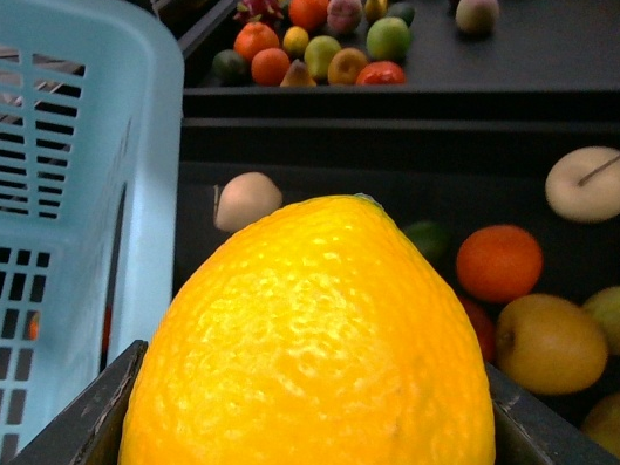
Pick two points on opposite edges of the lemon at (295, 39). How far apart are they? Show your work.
Physical span: about 5.6 cm
Opposite edges: (289, 55), (300, 28)
Span in pixels = sqrt((300 - 289)^2 + (55 - 28)^2) = 29 px
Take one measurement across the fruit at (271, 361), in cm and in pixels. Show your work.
Physical span: about 5.4 cm
Opposite edges: (143, 361), (482, 361)
Span in pixels = 482 - 143 = 339 px
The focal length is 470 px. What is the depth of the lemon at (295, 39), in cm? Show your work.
Distance from the camera = focal length * physical span / span in pixels = 470 * 5.6 / 29 = 90.8 cm
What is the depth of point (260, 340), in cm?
6.6
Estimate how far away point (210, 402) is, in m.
0.06
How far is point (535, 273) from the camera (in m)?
0.47
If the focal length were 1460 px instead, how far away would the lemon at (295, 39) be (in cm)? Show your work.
Distance from the camera = focal length * physical span / span in pixels = 1460 * 5.6 / 29 = 281.9 cm
